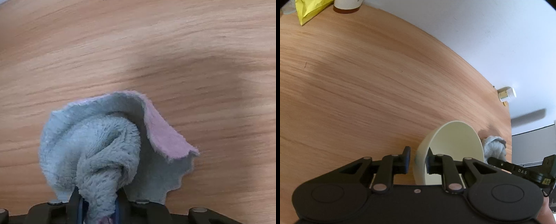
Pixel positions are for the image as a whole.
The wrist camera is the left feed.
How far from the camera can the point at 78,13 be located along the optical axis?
0.254 metres

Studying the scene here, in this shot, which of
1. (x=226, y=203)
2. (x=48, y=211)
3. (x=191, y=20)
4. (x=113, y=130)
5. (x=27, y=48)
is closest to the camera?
(x=48, y=211)

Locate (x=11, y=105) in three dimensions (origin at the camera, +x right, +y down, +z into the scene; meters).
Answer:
(-0.121, -0.008, 0.233)

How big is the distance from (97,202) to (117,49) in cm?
14.6

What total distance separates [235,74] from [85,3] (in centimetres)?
16.9

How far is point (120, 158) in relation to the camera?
4.45 inches

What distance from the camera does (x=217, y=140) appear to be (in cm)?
16.6

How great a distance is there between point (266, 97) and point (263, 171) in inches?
1.98

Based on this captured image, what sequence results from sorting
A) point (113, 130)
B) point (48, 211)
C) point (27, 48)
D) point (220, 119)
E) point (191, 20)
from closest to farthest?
1. point (48, 211)
2. point (113, 130)
3. point (220, 119)
4. point (191, 20)
5. point (27, 48)

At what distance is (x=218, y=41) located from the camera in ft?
0.634

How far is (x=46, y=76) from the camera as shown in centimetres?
23.3

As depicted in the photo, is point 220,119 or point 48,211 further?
point 220,119

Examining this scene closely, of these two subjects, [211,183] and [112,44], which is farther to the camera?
[112,44]

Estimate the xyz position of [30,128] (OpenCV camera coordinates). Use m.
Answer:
(-0.092, 0.014, 0.215)

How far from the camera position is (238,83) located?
176 mm

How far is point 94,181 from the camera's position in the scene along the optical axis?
0.108 meters

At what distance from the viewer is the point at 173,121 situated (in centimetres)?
18.0

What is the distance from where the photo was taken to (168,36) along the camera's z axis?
0.685ft

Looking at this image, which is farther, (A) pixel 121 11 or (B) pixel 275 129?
(A) pixel 121 11

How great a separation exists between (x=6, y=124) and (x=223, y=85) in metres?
0.191

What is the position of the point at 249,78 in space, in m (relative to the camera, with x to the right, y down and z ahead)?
(0.080, -0.025, 0.175)

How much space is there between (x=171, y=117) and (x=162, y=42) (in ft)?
0.214

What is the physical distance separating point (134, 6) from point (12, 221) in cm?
21.0
